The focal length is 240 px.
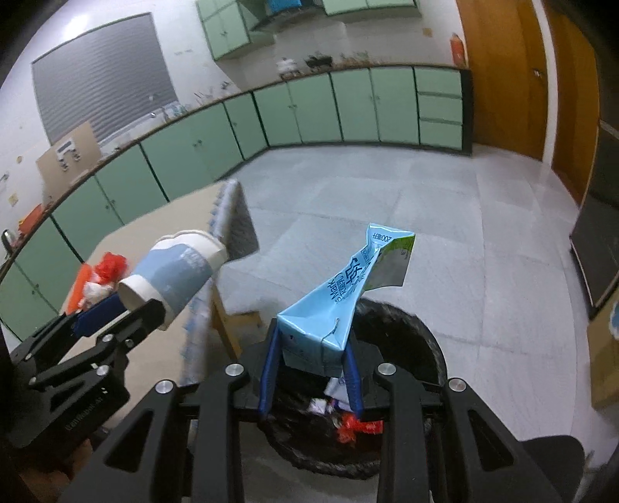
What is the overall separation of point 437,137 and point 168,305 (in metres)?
2.140

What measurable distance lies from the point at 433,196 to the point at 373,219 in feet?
1.428

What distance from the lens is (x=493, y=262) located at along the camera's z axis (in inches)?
31.49

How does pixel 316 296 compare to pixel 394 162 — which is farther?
pixel 394 162

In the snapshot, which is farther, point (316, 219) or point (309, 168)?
point (309, 168)

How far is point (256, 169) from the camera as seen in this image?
214.3cm

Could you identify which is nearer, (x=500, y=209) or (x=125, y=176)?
(x=500, y=209)

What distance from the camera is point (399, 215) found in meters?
1.151

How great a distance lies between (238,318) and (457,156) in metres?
2.010

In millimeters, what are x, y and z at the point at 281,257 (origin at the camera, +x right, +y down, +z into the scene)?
(-132, -29, 1120)

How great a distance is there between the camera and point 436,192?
1238mm

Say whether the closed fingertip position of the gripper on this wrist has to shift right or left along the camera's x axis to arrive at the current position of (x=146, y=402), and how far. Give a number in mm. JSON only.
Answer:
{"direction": "left", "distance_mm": 55}

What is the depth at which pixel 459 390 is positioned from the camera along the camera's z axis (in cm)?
6.0

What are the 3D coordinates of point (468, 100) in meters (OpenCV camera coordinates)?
(1.227, -1.257, 1.188)

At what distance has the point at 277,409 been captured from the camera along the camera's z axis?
15.18 inches

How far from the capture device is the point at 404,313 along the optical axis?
1.412 ft

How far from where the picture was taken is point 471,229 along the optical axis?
963 mm

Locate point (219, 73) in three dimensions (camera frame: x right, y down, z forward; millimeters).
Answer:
(-1122, -2374, 2094)

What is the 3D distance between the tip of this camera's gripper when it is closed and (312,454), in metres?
0.310

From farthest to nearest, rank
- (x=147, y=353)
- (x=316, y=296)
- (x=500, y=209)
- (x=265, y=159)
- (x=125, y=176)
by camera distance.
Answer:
(x=265, y=159), (x=125, y=176), (x=500, y=209), (x=147, y=353), (x=316, y=296)

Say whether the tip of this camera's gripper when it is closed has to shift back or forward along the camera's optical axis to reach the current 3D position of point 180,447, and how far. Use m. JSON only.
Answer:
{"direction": "back", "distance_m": 0.079}

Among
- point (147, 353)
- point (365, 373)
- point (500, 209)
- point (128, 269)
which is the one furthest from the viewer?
point (500, 209)

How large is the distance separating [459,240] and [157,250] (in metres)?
1.128

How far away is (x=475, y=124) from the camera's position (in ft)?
5.295

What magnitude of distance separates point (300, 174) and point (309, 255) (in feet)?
3.219

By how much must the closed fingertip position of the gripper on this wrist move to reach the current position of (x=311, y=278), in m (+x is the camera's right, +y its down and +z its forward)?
(0.007, 0.027, 0.849)

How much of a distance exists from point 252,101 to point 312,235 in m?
1.978
